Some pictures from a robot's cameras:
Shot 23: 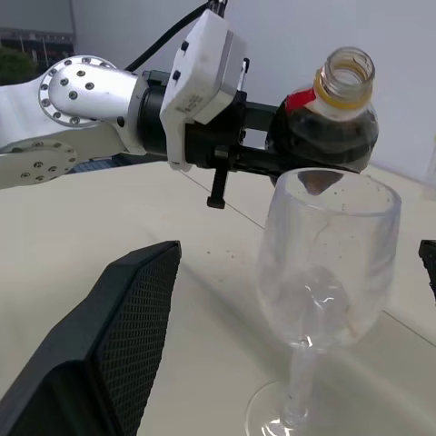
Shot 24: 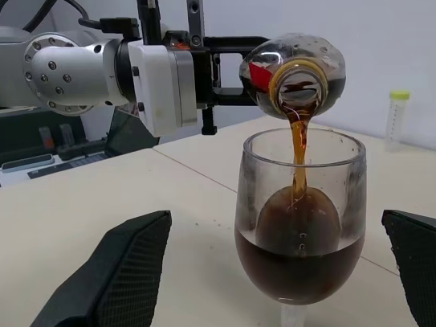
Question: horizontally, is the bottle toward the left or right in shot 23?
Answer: Right.

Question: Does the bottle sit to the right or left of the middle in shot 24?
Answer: Right.

